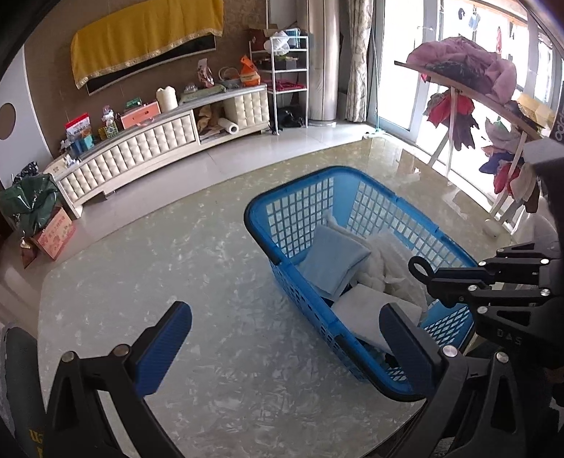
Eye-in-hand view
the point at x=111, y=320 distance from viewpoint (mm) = 272
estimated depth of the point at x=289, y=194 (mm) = 267
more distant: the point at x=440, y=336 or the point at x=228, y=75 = point at x=228, y=75
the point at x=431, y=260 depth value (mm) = 230
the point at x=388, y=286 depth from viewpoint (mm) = 219
